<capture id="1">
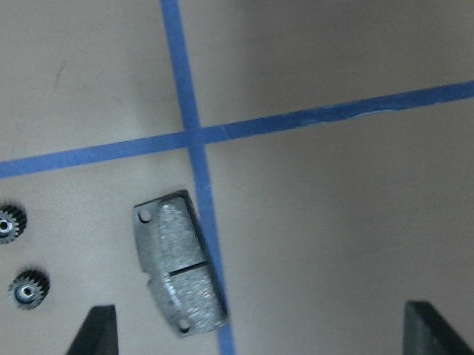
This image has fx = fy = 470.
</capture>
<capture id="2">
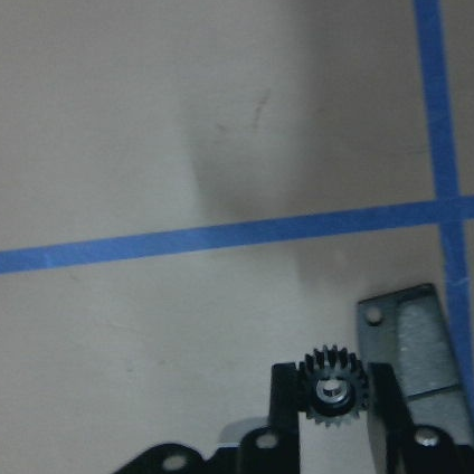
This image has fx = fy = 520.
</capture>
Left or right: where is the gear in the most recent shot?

right

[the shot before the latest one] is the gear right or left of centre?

left

